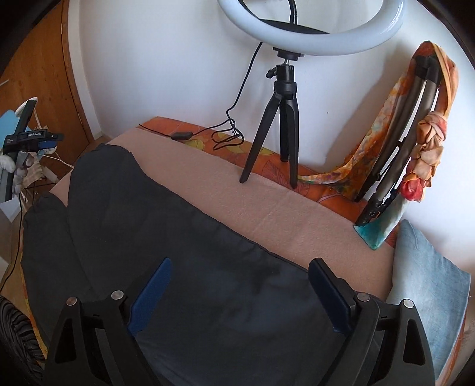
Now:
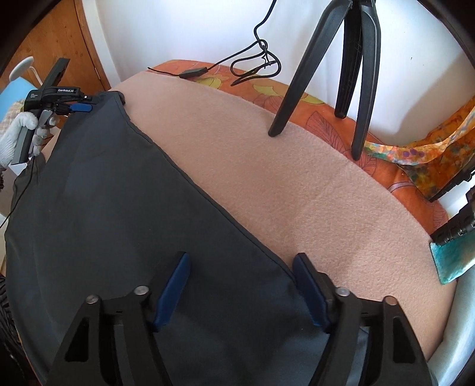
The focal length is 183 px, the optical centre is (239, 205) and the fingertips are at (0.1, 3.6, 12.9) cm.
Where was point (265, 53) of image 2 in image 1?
[234, 128]
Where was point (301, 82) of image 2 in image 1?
[256, 147]
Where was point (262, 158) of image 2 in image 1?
[235, 197]
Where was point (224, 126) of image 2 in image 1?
[212, 179]
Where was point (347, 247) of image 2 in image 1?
[289, 234]
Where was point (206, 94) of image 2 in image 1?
[195, 155]
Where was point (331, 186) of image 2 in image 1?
[278, 205]
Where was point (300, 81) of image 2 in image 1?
[256, 147]
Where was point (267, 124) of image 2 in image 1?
[238, 176]
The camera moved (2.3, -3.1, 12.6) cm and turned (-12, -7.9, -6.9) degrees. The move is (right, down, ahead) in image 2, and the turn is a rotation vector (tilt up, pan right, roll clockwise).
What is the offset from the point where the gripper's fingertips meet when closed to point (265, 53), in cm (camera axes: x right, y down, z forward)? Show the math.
Match in image 1: (234, 128)
Lens distortion: too large to triangulate
Depth ≈ 14.9 cm
Right of the camera ≈ 3.0 cm
Down from the camera ≈ -17.0 cm
From the fingertips = (right, down, depth) - fingertips = (3.0, -17.0, 14.9) - (0.1, 3.6, 12.9) = (2.9, -20.6, 2.0) cm
Between the fingers? no
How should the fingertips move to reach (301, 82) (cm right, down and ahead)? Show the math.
Match in image 1: (256, 147)
Lens distortion: too large to triangulate
Depth ≈ 12.2 cm
Right of the camera ≈ 5.2 cm
Down from the camera ≈ -10.3 cm
From the fingertips = (right, down, depth) - fingertips = (5.2, -10.3, 12.2) - (0.1, 3.6, 12.9) = (5.1, -13.9, -0.7) cm
Between the fingers? no
